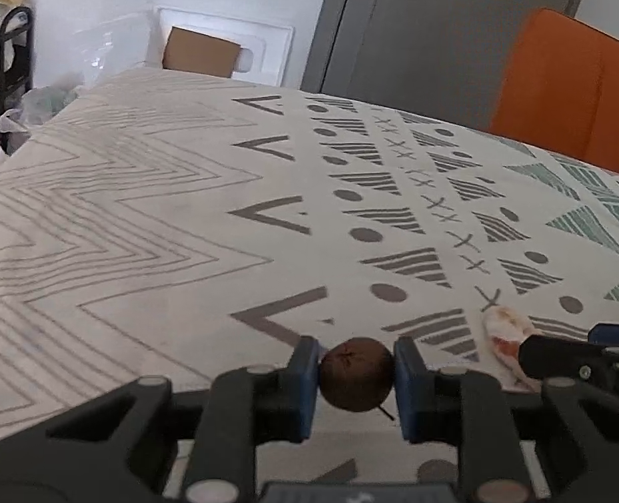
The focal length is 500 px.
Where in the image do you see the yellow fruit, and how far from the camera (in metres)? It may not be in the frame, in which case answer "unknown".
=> unknown
Which is closer: the point at x=394, y=272, the point at x=156, y=402?
=> the point at x=156, y=402
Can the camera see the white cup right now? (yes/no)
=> no
